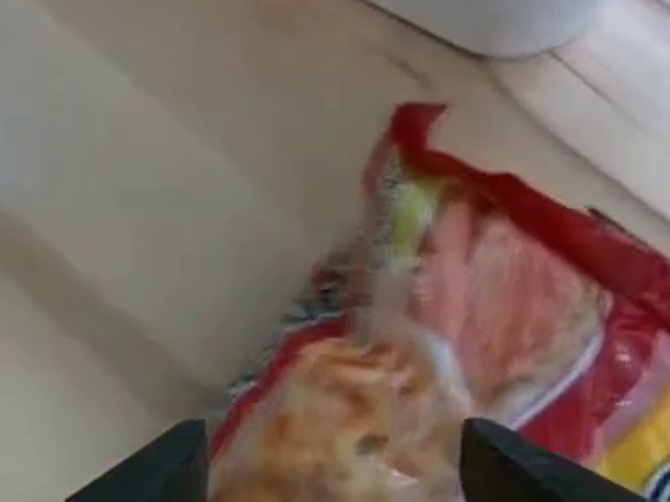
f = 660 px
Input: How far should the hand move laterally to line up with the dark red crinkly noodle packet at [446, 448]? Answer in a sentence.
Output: The sideways correction needed to align the end effector with the dark red crinkly noodle packet at [446, 448] is 1.6 centimeters right.
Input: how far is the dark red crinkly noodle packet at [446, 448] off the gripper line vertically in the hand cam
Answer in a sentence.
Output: The up/down offset of the dark red crinkly noodle packet at [446, 448] from the tool axis, in the tool frame, is 0.1 centimeters up.
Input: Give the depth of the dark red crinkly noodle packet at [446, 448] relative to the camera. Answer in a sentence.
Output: The camera sees the dark red crinkly noodle packet at [446, 448] at a depth of 10.9 centimeters.
